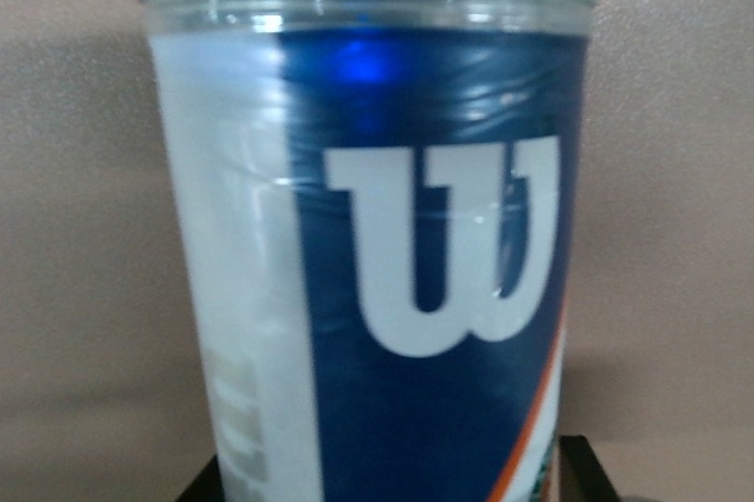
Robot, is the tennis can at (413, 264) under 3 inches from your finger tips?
no

